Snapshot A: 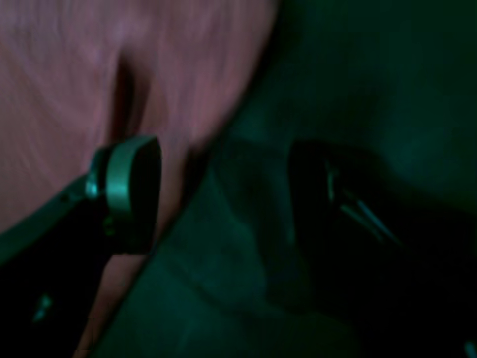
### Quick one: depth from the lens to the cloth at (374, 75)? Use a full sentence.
The z-distance from the camera to the cloth at (374, 75) is 0.094 meters.

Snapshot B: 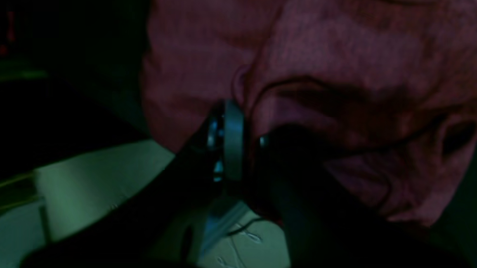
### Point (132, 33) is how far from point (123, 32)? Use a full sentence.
The segment joining point (123, 32) and point (132, 33) has a length of 0.014 meters.

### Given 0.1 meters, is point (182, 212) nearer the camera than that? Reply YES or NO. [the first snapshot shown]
NO

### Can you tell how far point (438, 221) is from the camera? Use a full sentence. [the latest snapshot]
Measured from the camera, point (438, 221) is 0.138 meters away.

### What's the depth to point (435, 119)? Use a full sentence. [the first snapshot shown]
Relative to the camera, point (435, 119) sits at a depth of 0.088 meters.

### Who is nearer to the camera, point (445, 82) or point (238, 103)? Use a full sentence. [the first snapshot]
Looking at point (445, 82) and point (238, 103), what sits nearer the lens is point (445, 82).

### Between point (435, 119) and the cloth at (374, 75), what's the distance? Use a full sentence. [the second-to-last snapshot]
Going straight from point (435, 119) to the cloth at (374, 75) covers 0.023 meters.

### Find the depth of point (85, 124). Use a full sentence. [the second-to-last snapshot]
The distance between the lens and point (85, 124) is 0.210 meters.

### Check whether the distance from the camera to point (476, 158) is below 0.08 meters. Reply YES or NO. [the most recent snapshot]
NO

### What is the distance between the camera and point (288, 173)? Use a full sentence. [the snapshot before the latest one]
Relative to the camera, point (288, 173) sits at a depth of 0.115 meters.

